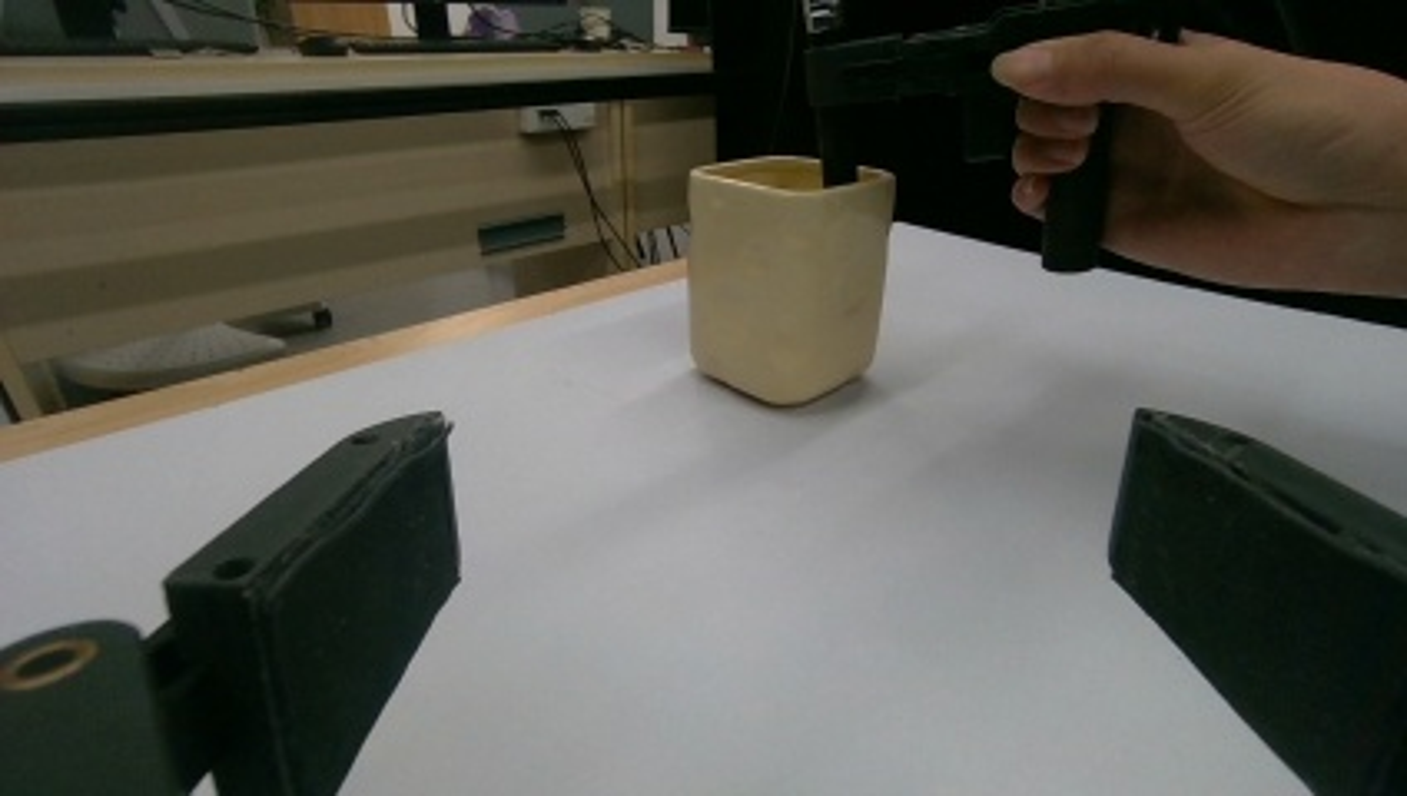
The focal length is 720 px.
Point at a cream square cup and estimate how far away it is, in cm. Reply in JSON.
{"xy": [788, 237], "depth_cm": 32.2}
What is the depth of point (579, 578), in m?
0.26
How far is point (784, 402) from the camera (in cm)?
36.1
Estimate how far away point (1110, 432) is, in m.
0.35
